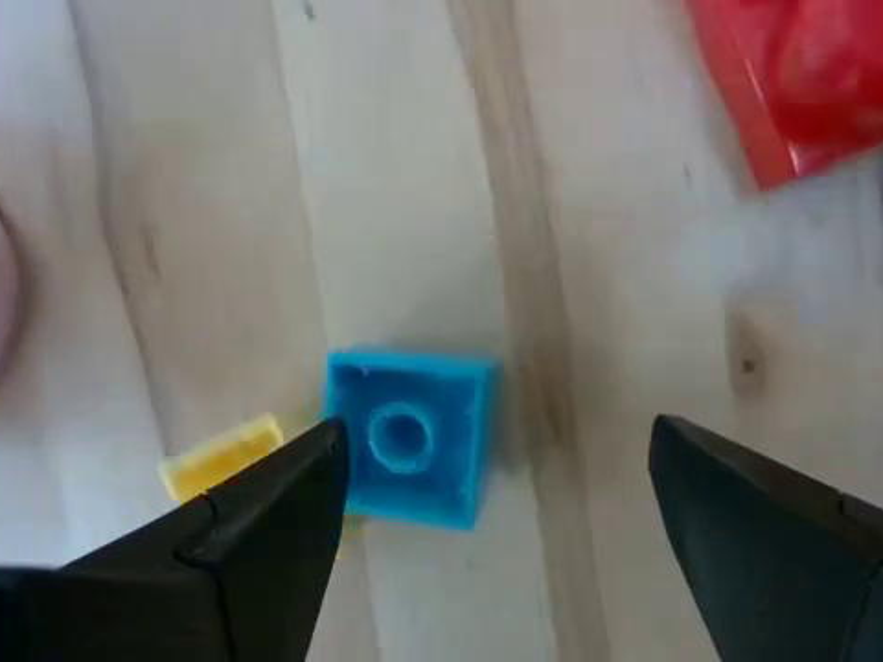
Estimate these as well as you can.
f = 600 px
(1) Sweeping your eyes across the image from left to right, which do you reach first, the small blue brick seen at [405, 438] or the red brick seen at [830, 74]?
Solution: the small blue brick
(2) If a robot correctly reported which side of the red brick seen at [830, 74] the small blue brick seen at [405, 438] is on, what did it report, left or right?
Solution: left
